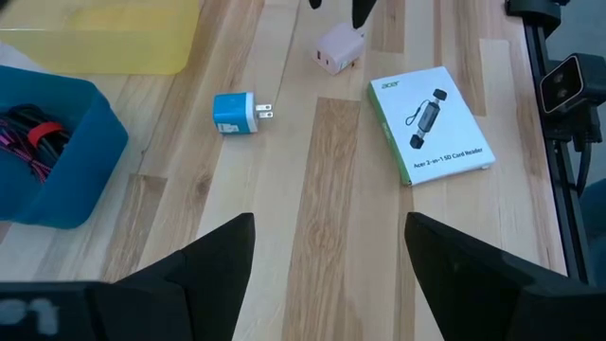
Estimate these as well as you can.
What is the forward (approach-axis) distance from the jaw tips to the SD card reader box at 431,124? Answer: about 20.3 centimetres
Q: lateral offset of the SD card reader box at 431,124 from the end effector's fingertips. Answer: right by 11.3 centimetres
